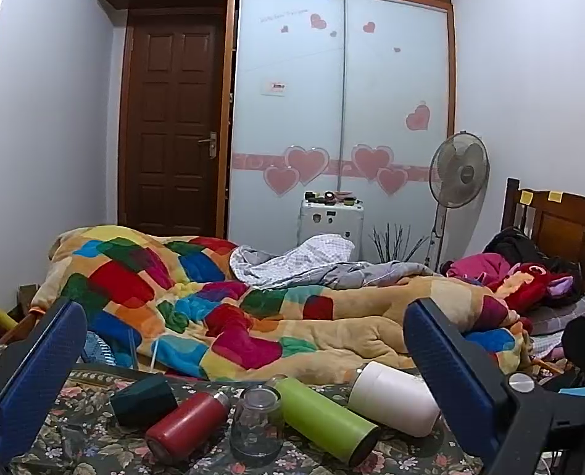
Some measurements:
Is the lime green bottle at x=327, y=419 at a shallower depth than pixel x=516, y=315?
Yes.

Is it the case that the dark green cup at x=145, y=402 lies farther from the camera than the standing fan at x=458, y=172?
No.

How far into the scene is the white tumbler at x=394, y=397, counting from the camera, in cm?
49.5 centimetres.

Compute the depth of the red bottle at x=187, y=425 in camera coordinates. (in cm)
43.6 centimetres.

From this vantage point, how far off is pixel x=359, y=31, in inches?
87.2 inches.

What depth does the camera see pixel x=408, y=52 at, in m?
2.273 metres.

